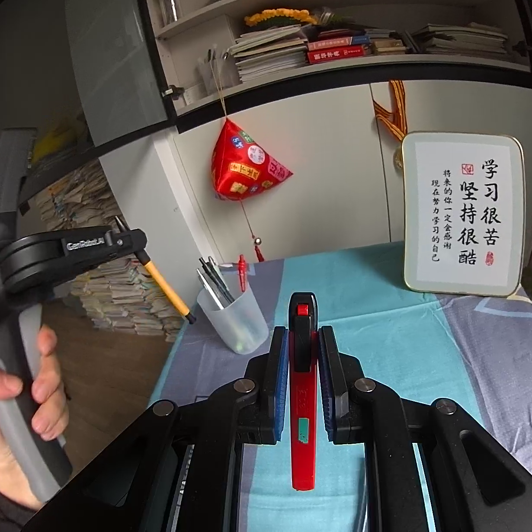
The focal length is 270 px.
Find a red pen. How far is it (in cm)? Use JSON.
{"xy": [241, 270], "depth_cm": 32.3}
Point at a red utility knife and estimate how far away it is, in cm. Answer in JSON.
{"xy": [302, 384], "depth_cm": 11.1}
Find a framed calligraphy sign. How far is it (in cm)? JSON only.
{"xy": [462, 213], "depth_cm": 33.2}
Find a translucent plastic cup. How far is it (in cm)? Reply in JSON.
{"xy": [235, 320], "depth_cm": 33.6}
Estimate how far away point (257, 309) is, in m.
0.37
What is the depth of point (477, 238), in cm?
32.9
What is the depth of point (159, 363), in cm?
106.0
